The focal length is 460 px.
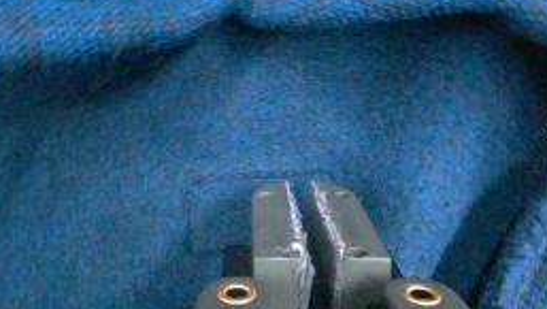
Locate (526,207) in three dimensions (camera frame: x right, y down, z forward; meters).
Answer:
(0.062, 0.013, 0.114)

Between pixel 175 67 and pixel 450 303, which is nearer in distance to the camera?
pixel 450 303

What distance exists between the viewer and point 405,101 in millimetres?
122

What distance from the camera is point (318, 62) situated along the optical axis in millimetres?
123

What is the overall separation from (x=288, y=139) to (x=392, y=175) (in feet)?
0.091

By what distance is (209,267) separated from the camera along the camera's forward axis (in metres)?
0.113

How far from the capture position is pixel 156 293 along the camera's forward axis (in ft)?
0.361

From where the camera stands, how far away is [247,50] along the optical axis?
4.73 inches

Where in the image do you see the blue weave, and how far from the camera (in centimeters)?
(52, 137), 11.5 centimeters

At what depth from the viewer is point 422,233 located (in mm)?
115

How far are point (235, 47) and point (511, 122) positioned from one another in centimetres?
7.3

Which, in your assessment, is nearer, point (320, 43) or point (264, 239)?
point (264, 239)

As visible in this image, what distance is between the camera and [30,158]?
114mm

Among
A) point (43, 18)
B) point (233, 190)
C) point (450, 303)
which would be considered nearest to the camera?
point (450, 303)

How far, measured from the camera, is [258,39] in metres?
0.121

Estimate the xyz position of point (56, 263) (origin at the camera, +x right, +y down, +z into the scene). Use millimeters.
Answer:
(-52, 26, 108)

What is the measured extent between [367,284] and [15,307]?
0.275 feet

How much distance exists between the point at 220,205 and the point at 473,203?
2.52 inches
